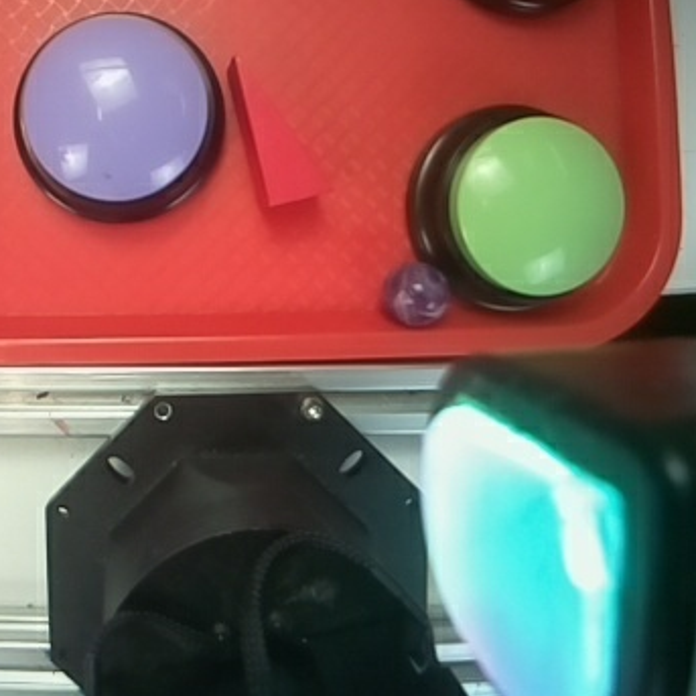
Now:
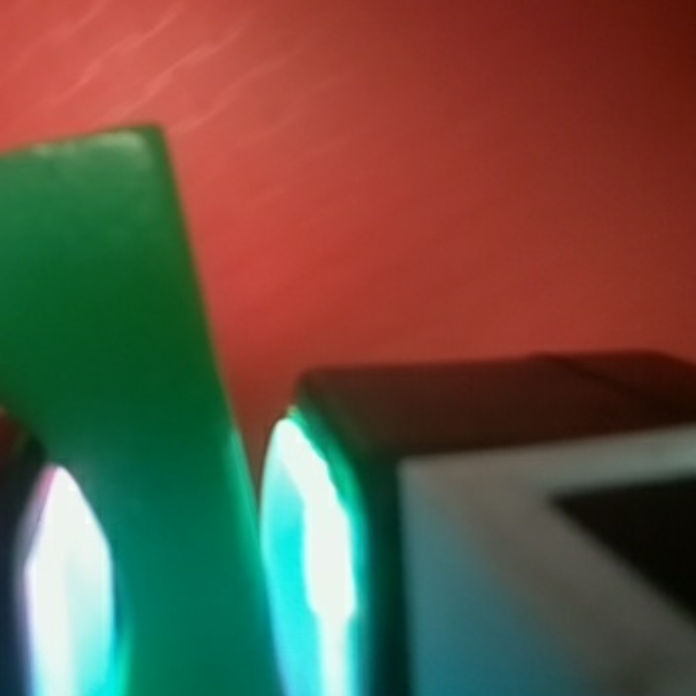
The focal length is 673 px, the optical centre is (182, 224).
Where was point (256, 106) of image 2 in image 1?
out of view
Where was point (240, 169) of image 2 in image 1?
out of view
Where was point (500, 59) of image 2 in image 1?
out of view
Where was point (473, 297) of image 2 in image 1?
out of view
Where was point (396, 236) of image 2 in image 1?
out of view
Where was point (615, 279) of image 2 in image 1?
out of view
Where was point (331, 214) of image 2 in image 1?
out of view
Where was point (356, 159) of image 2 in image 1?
out of view
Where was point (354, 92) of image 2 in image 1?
out of view
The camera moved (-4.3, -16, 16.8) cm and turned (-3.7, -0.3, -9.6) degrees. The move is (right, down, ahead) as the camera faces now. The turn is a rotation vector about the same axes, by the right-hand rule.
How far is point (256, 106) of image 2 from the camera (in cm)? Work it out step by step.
In image 1: out of view, so can't triangulate
Depth by eye ≈ 10.8 cm
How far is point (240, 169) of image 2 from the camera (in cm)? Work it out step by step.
In image 1: out of view, so can't triangulate
Depth by eye ≈ 10.8 cm
